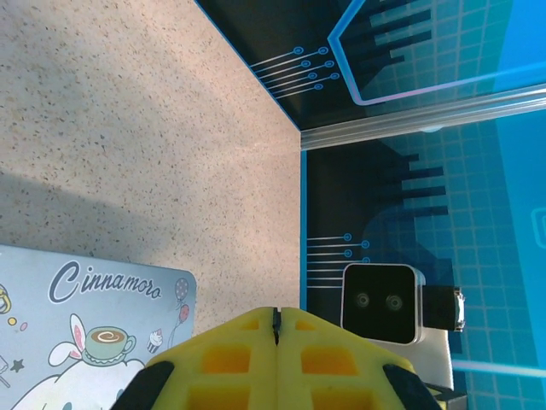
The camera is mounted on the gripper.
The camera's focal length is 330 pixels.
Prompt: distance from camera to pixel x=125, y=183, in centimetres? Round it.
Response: 32

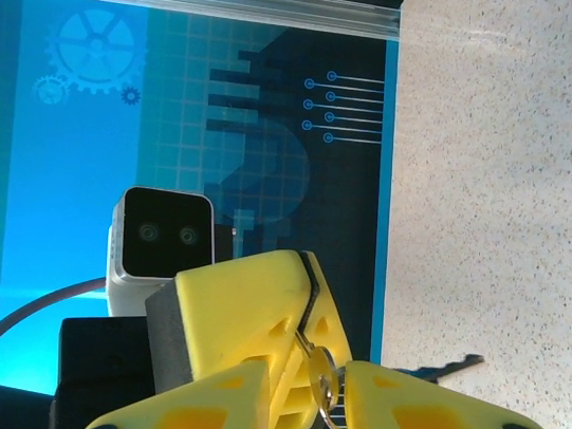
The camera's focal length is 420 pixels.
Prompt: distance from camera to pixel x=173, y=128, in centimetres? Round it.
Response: 70

